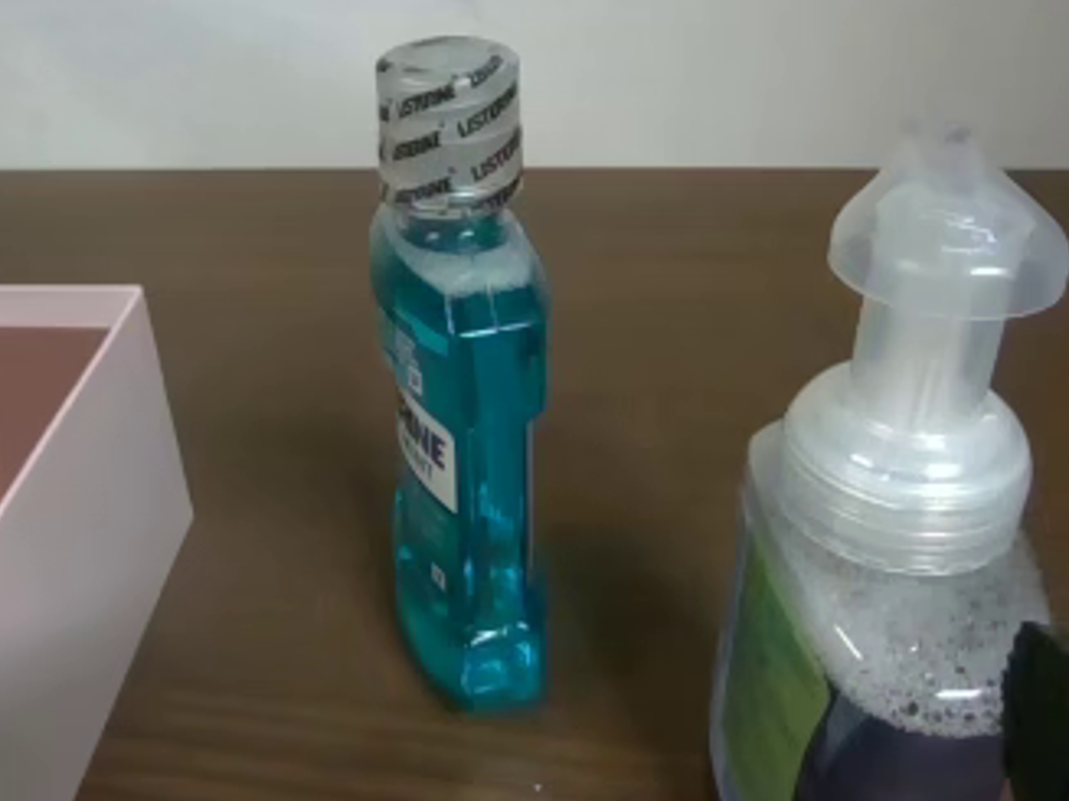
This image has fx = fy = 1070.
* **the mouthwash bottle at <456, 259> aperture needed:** 3.7 cm
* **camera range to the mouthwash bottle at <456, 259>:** 23.1 cm
